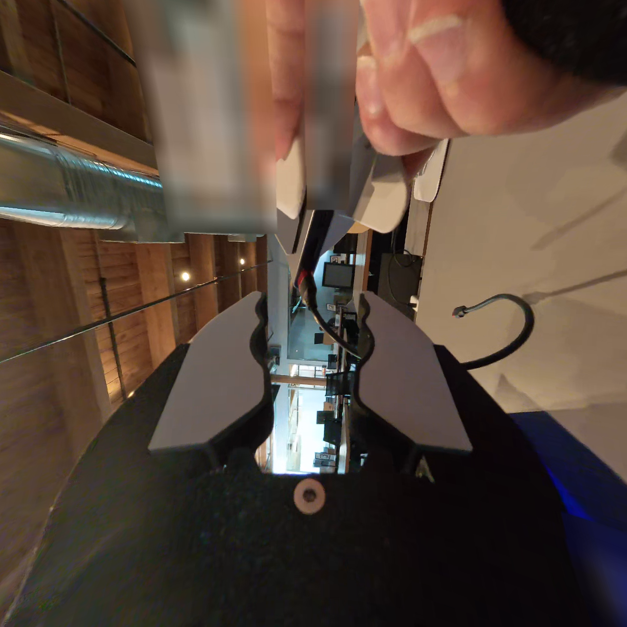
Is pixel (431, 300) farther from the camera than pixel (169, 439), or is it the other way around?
Looks like pixel (431, 300).
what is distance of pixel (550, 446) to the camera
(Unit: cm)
It's about 20.5 centimeters away.
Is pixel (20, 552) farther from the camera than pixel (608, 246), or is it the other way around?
I'd go with pixel (20, 552).
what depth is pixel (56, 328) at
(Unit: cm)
Approximately 224.9 centimeters.
